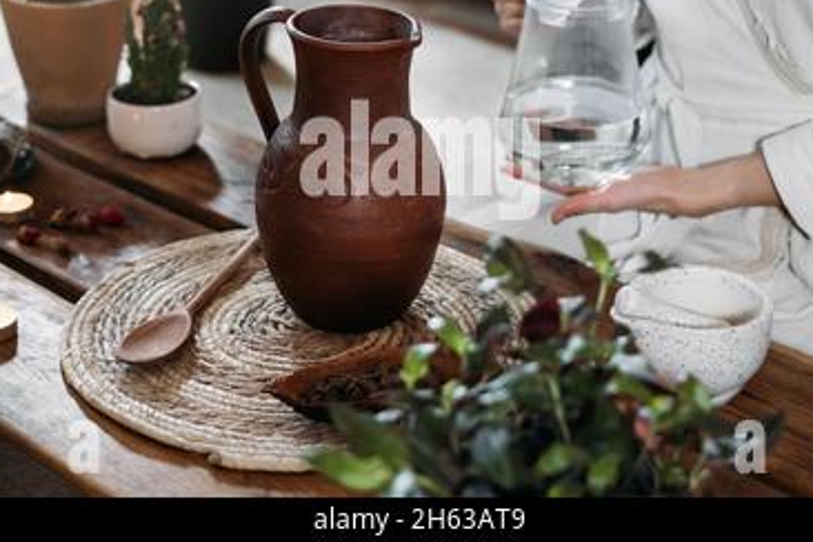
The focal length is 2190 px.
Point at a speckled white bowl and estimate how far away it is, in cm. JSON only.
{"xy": [694, 327], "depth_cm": 163.3}
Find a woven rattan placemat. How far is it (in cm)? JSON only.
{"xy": [232, 352], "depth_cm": 173.5}
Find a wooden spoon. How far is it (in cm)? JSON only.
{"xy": [178, 320], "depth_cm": 175.1}
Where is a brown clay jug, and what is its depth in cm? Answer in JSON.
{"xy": [345, 169], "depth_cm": 168.7}
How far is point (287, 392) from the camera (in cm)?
164.6
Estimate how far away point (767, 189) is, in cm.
187.0
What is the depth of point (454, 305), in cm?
180.7
